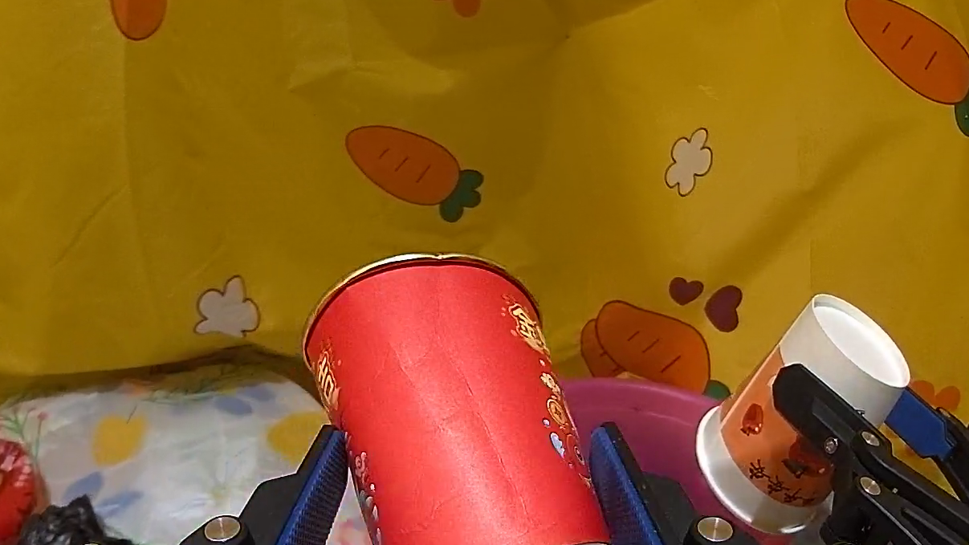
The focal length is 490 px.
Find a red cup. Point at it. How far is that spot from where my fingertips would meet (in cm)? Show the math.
Where the fingertips would meet: pixel (467, 441), depth: about 13.1 cm
Red cup: pixel (428, 358), depth: about 11.2 cm
Ahead = object depth - fingertip depth = 11.2 - 13.1 = -1.9 cm
Right of the fingertips: about -0.9 cm
Down from the fingertips: about -2.5 cm
Total distance = sqrt(ahead^2 + right^2 + down^2) = sqrt((-1.9)^2 + (-0.9)^2 + (-2.5)^2) = 3.3 cm
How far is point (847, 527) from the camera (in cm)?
8.6
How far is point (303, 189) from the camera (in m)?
0.464
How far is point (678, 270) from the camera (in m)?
0.459
